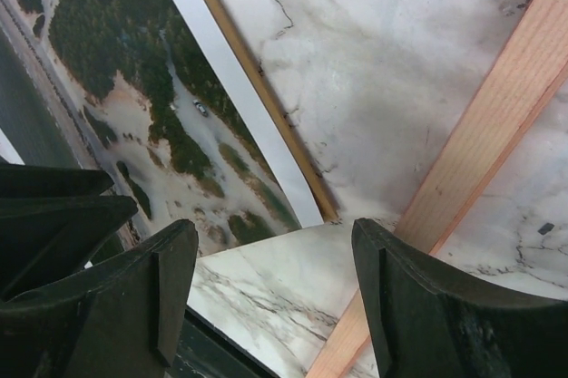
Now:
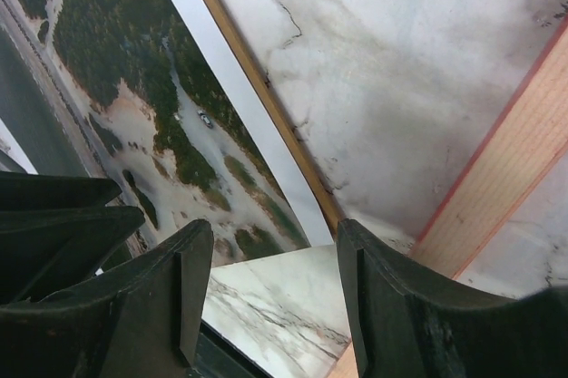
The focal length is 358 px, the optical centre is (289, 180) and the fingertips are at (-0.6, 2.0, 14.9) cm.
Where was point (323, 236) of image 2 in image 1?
[313, 217]
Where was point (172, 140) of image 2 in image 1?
[168, 129]
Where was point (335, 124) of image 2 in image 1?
[324, 110]
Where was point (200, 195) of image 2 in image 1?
[194, 183]
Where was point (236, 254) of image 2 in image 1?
[229, 240]
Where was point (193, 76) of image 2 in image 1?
[189, 66]
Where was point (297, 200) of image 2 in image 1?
[289, 184]
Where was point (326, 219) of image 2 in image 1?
[316, 202]
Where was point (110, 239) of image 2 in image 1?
[104, 228]
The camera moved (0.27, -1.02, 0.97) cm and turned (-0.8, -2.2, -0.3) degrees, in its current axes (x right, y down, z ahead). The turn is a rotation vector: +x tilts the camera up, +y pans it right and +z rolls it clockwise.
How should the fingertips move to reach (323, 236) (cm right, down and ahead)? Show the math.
In image 1: (313, 217)
Lens distortion: small
Without the rotation = (313, 217) rotated by (0.8, 2.2, 0.3) degrees = (327, 212)
Shift in y = 212 - 236 = -24 px
Pixels from centre = 212 - 180 = 32 px
Depth = (focal length × move down - pixels from centre × move ahead) / shift = (358 × (-1.02) - 32 × 0.97) / (-24) = (-365.16 - 31.04) / (-24) = -396.2 / (-24) = 16.5 cm
Right of the camera = (x - centre x) × depth / focal length = (323 - 289) × 16.5 / 358 = 1.6 cm
Down from the camera = (y - centre y) × depth / focal length = (236 - 180) × 16.5 / 358 = 2.6 cm
From the fingertips = (right, down, depth) - fingertips = (1.6, 2.6, 16.5) - (-0.6, 2.0, 14.9) = (2.2, 0.6, 1.6) cm
Between the fingers? maybe
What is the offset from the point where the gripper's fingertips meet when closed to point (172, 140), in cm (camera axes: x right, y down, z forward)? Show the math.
In image 1: (168, 129)
Lens distortion: small
Without the rotation = (168, 129) rotated by (0.8, 2.2, 0.3) degrees = (183, 124)
Shift in y = 124 - 140 = -16 px
Pixels from centre = 124 - 180 = -56 px
Depth = (focal length × move down - pixels from centre × move ahead) / shift = (358 × (-1.02) - (-56) × 0.97) / (-16) = (-365.16 - (-54.32)) / (-16) = -310.84 / (-16) = 19.4 cm
Right of the camera = (x - centre x) × depth / focal length = (172 - 289) × 19.4 / 358 = -6.3 cm
Down from the camera = (y - centre y) × depth / focal length = (140 - 180) × 19.4 / 358 = -2.2 cm
From the fingertips = (right, down, depth) - fingertips = (-6.3, -2.2, 19.4) - (-0.6, 2.0, 14.9) = (-5.7, -4.2, 4.5) cm
Between the fingers? no
